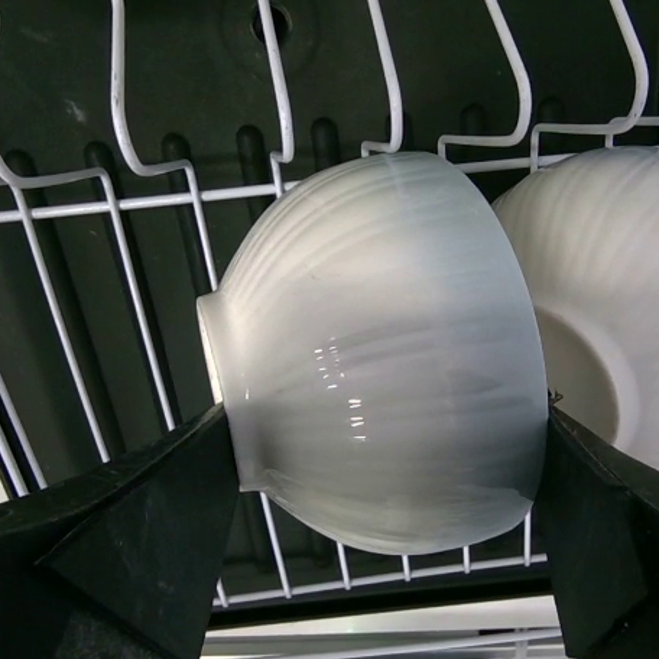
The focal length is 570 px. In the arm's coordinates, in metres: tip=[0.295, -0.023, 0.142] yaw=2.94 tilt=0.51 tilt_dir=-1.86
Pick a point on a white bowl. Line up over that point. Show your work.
White bowl: at (372, 338)
Where the gripper would land: (386, 413)
Gap right in the image ≈ -0.003 m
Gap up in the image ≈ 0.029 m
Image right, in the arm's axes = (cos(yaw), sin(yaw)) = (cos(2.94), sin(2.94)) = (-0.980, 0.200)
Image up, in the arm's axes = (-sin(yaw), cos(yaw)) = (-0.200, -0.980)
Move = gap right · image right + gap up · image up = -0.003 · (-0.980, 0.200) + 0.029 · (-0.200, -0.980) = (-0.003, -0.029) m
Goal = tip + move = (0.295, -0.023) + (-0.003, -0.029) = (0.292, -0.052) m
Length of the move = √((-0.003)² + (-0.029)²) = 0.029 m
Lined up before moving (within 0.02 m)? 0.029 ≥ 0.02, so no
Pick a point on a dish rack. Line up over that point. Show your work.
Dish rack: at (67, 324)
Where the gripper would land: (386, 413)
Gap right in the image ≈ -0.137 m
Gap up in the image ≈ -0.008 m, ignoring height (the point only appears above the landing spot because of the viewpoint)
Image right, in the arm's axes = (cos(yaw), sin(yaw)) = (cos(2.94), sin(2.94)) = (-0.980, 0.200)
Image up, in the arm's axes = (-sin(yaw), cos(yaw)) = (-0.200, -0.980)
Move = gap right · image right + gap up · image up = -0.137 · (-0.980, 0.200) + (-0.008) · (-0.200, -0.980) = (0.136, -0.020) m
Goal = tip + move = (0.295, -0.023) + (0.136, -0.020) = (0.431, -0.043) m
Length of the move = √(0.136² + (-0.020)²) = 0.137 m
Lined up before moving (within 0.02 m)? 0.137 ≥ 0.02, so no
